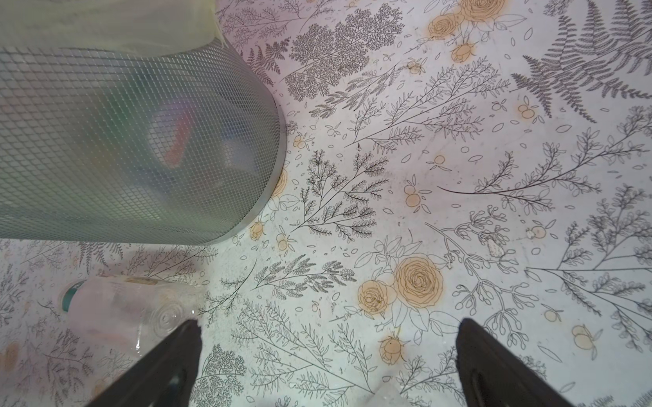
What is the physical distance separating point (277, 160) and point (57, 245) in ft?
1.449

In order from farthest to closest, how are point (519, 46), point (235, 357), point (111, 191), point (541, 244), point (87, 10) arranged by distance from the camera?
1. point (235, 357)
2. point (519, 46)
3. point (541, 244)
4. point (111, 191)
5. point (87, 10)

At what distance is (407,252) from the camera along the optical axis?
0.236 meters

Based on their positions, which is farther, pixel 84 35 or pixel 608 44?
pixel 608 44

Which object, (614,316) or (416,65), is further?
(416,65)

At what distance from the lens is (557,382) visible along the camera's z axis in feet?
0.600

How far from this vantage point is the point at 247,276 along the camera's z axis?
29.5cm

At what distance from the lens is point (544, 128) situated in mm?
215

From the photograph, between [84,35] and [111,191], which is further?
[111,191]

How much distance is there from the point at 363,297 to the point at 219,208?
0.152 metres

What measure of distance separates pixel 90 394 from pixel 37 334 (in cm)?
16.2

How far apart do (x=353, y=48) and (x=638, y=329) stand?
1.086 ft

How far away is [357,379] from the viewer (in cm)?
23.1

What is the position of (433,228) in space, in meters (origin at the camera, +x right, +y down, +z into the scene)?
(0.095, 0.019, 0.232)

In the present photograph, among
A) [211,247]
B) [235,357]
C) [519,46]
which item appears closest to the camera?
[519,46]

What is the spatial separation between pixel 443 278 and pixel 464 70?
186 millimetres

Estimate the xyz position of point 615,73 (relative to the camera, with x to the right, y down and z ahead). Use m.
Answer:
(0.234, -0.098, 0.204)

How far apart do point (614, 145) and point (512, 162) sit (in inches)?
2.65

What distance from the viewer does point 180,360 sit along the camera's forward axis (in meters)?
0.087

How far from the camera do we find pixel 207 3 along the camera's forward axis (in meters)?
0.163

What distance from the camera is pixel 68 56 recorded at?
118 mm

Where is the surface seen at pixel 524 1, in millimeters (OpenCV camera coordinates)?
(193, -183, 243)

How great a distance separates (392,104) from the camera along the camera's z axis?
27.3cm
